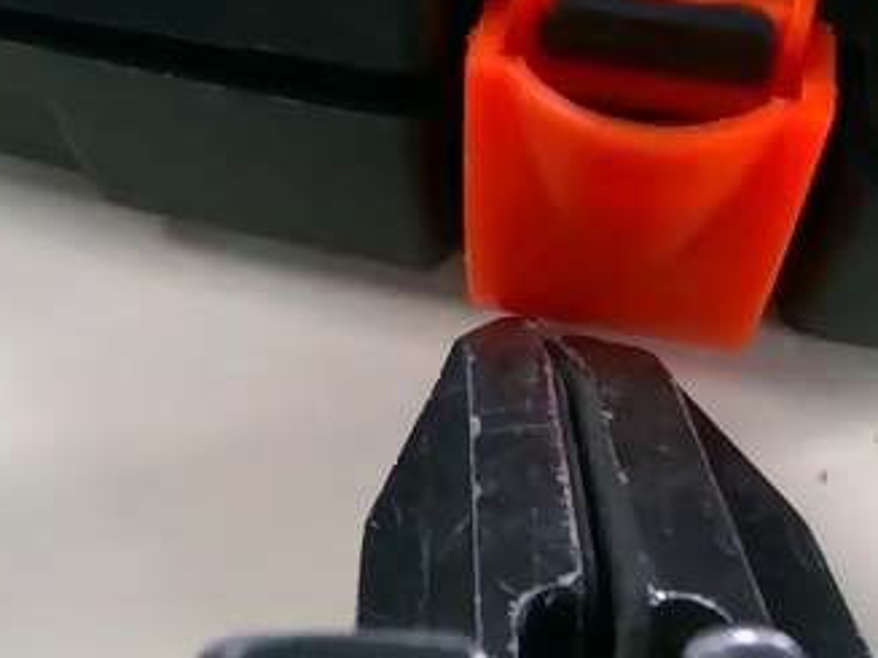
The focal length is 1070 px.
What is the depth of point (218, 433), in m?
0.097
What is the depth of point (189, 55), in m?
0.087
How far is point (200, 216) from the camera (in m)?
0.107
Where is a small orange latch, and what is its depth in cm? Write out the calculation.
Position in the image: (637, 178)
Edge pixels: (465, 122), (819, 168)
Apparent span = √((819 − 465)² + (168 − 122)²) = 357 px
Real span ≈ 2.6 cm
Distance = focal length × real span ÷ apparent span = 1070 × 2.6 ÷ 357 = 7.8 cm
